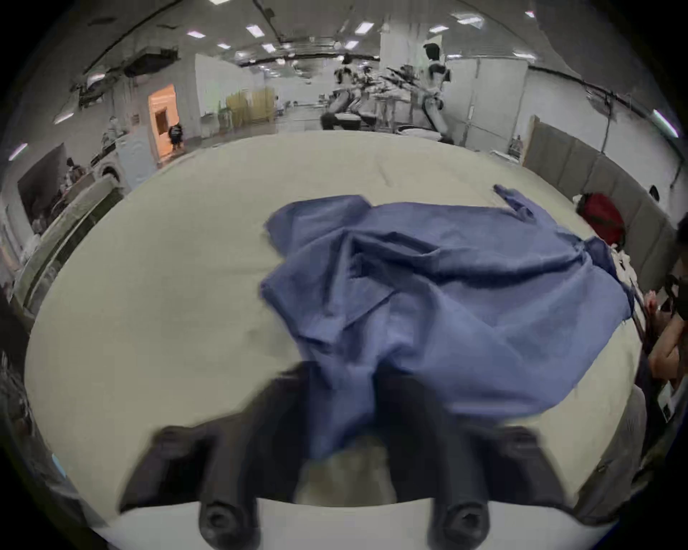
the point at x=197, y=341 distance from viewpoint: 119 millimeters
the point at x=324, y=167/the point at x=446, y=154 closer to camera: the point at x=324, y=167
the point at x=231, y=150 depth: 564 millimeters
depth at the point at x=225, y=171: 380 millimeters
camera depth of the point at x=224, y=194: 286 millimeters
